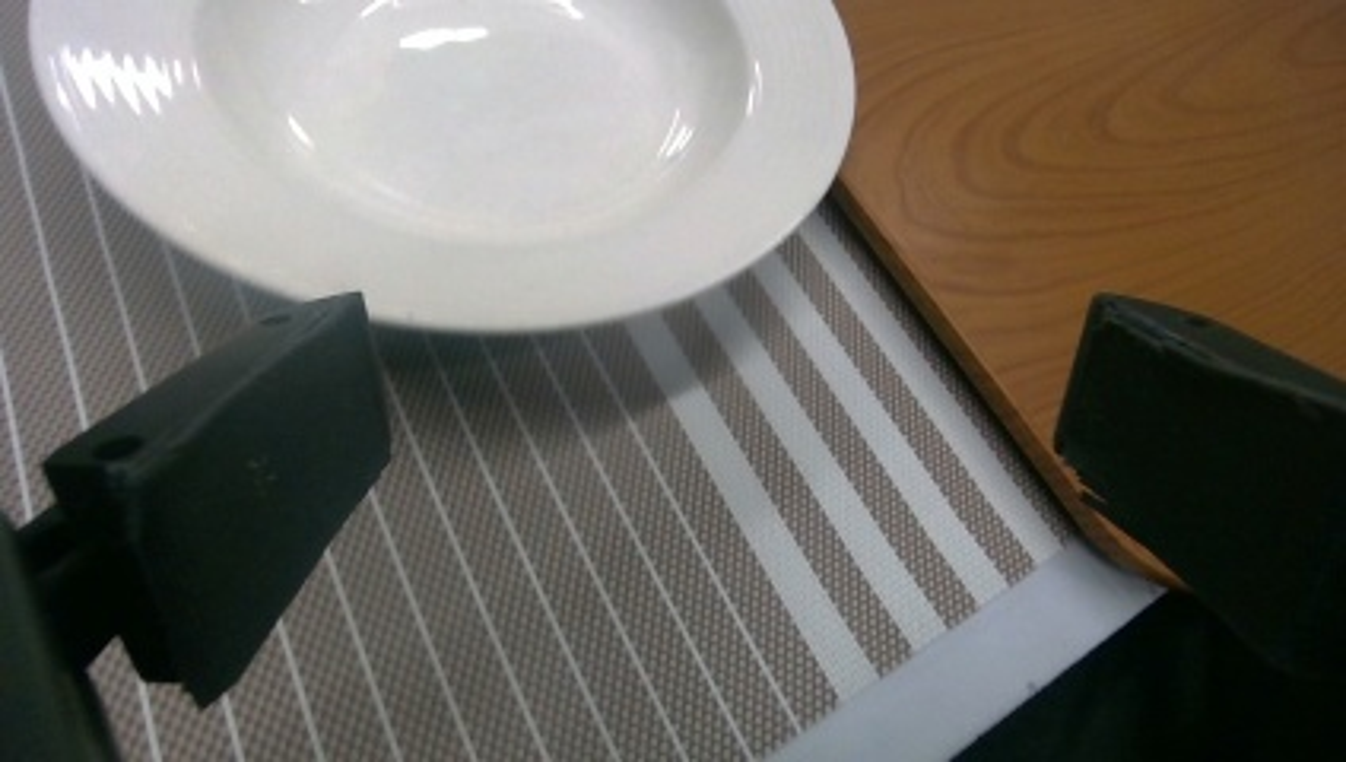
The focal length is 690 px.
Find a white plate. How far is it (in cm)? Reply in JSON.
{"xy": [522, 166], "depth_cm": 20.4}
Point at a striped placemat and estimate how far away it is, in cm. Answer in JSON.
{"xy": [709, 500], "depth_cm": 17.3}
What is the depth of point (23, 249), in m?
0.17
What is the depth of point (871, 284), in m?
0.22
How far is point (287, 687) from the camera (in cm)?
13.7
